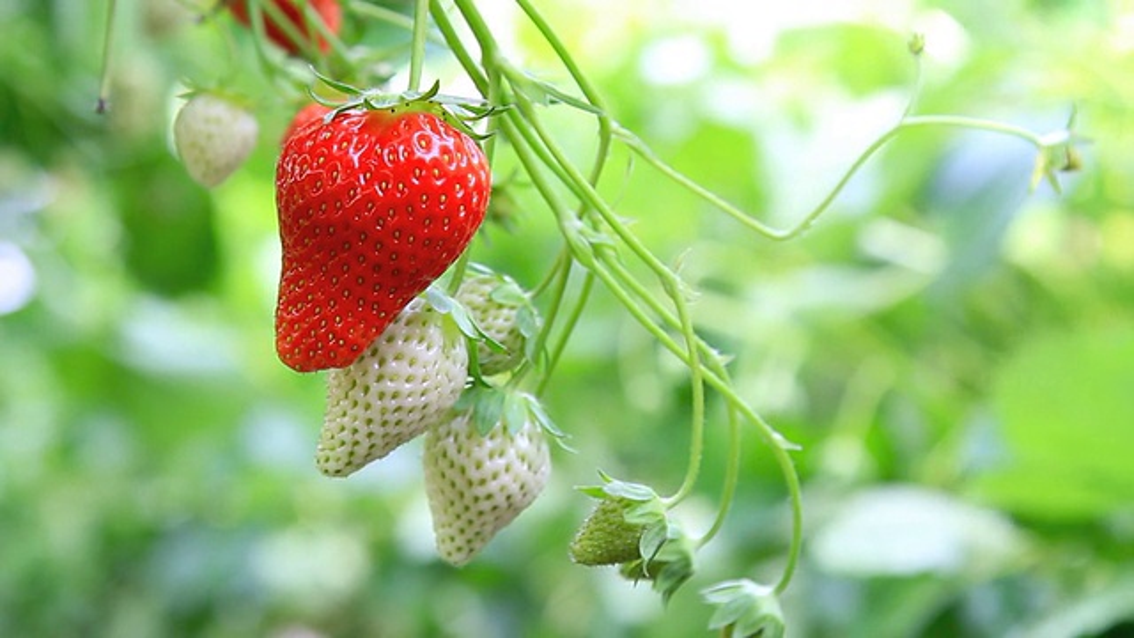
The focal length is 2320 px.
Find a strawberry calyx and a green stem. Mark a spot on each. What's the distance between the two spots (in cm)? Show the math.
Strawberry calyx: pixel (411, 103), depth ≈ 38.9 cm
Green stem: pixel (675, 351), depth ≈ 39.9 cm
Gap across the image ≈ 6.1 cm
Depth gap = 39.9 - 38.9 = 1.0 cm
Distance = sqrt(gap across the image^2 + depth gap^2) = sqrt(6.1^2 + 1.0^2) = 6.2 cm
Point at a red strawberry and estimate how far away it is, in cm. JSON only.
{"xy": [369, 225], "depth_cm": 39.2}
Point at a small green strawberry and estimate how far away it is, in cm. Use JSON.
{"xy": [392, 390], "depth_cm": 40.0}
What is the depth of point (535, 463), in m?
0.43
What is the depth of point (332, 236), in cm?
39.6
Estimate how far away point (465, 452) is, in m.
0.42
